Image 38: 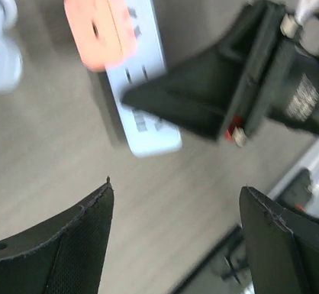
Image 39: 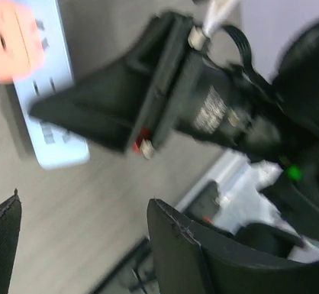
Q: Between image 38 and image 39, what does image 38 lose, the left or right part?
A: right
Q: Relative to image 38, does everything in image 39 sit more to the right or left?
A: left
